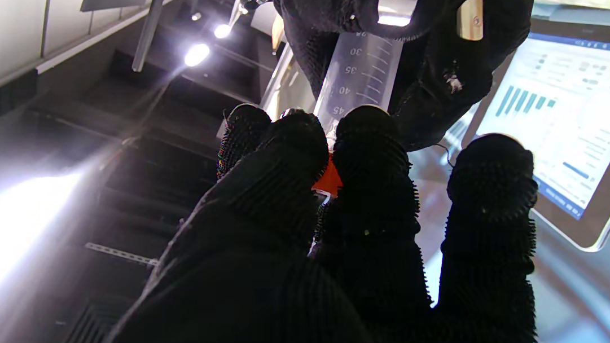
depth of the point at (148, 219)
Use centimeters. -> Around 339.8 cm.
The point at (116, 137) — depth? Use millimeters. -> Around 3851 mm.
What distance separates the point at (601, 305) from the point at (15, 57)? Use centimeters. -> Around 418.0 cm.
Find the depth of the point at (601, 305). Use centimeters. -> Around 43.7 cm.
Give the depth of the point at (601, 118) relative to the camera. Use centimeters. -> Around 50.8 cm.
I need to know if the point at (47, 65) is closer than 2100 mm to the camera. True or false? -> False.
